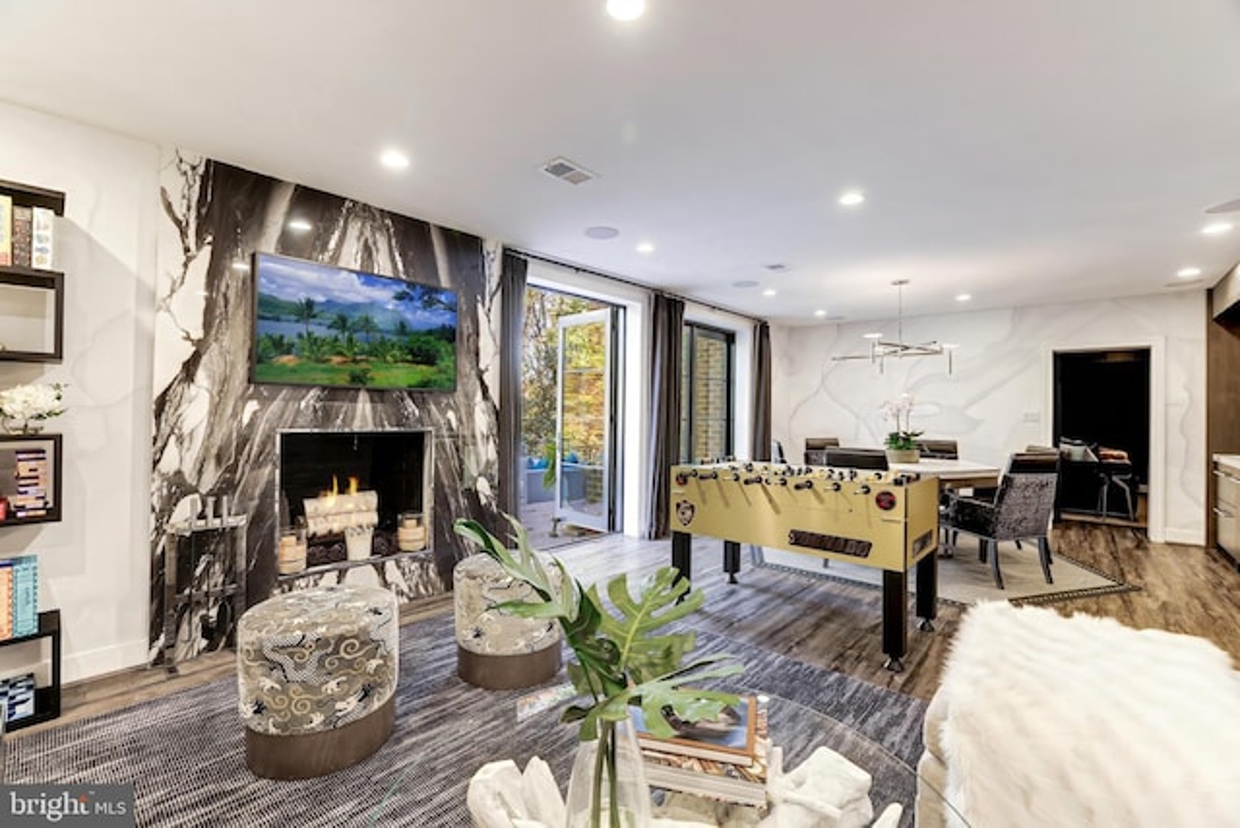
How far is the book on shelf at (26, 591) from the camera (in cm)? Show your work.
Opposite edges: (24, 555), (25, 636)
True span ≈ 34.1 cm
Span in the image = √((25 - 24)² + (636 - 555)²) = 81 px
Focal length ≈ 550 px
Distance = focal length × true span / span in the image = 550 × 34.1 / 81 = 231.5 cm
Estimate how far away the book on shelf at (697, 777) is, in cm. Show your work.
Opposite edges: (645, 773), (767, 783)
True span ≈ 25.6 cm
Span in the image = √((767 - 645)² + (783 - 773)²) = 122 px
Distance = focal length × true span / span in the image = 550 × 25.6 / 122 = 115.4 cm
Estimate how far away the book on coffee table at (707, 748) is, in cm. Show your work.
Opposite edges: (634, 729), (758, 729)
True span ≈ 27.3 cm
Span in the image = 758 - 634 = 124 px
Distance = focal length × true span / span in the image = 550 × 27.3 / 124 = 121.1 cm
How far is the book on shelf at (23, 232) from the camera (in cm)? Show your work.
Opposite edges: (22, 205), (22, 267)
True span ≈ 26.8 cm
Span in the image = 267 - 205 = 62 px
Distance = focal length × true span / span in the image = 550 × 26.8 / 62 = 237.7 cm
